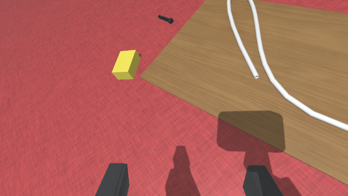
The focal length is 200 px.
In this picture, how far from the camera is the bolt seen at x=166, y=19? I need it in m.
0.362 metres
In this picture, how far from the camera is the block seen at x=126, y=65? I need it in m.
0.311 metres
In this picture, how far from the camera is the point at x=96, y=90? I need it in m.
0.330 metres
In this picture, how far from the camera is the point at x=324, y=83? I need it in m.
0.225 metres
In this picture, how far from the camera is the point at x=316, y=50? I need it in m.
0.248 metres
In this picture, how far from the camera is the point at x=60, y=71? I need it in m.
0.385 metres
